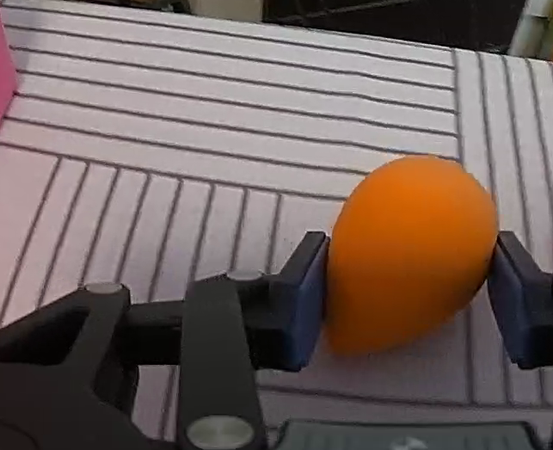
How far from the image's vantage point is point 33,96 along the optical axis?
0.210 meters

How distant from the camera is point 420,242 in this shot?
5.35 inches

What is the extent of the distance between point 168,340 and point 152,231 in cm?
8.8

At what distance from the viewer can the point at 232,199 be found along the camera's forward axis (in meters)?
0.192

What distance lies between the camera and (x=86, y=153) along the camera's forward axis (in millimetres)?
199

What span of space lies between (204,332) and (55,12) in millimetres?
186

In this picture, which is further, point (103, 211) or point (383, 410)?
point (103, 211)

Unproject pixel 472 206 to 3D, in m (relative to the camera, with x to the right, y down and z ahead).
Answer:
(0.044, -0.004, 0.139)

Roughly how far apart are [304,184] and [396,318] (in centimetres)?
6.6

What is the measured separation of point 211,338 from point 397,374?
0.277ft

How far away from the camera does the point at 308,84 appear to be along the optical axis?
0.217 m

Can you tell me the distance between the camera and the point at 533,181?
19.7 centimetres

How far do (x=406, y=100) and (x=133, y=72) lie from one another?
96 mm

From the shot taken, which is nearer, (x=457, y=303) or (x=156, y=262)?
(x=457, y=303)

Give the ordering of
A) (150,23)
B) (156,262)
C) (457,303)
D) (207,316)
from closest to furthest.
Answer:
1. (207,316)
2. (457,303)
3. (156,262)
4. (150,23)

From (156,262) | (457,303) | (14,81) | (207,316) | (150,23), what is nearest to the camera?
(207,316)

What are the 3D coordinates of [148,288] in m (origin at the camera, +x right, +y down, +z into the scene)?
(-0.035, 0.018, 0.175)

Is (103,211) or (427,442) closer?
(427,442)

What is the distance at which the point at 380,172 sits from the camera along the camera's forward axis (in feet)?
0.484

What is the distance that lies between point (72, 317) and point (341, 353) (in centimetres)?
8.5

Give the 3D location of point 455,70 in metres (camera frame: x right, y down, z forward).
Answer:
(0.065, -0.056, 0.224)

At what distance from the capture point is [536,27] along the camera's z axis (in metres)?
1.044

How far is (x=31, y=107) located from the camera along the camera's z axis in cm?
20.8
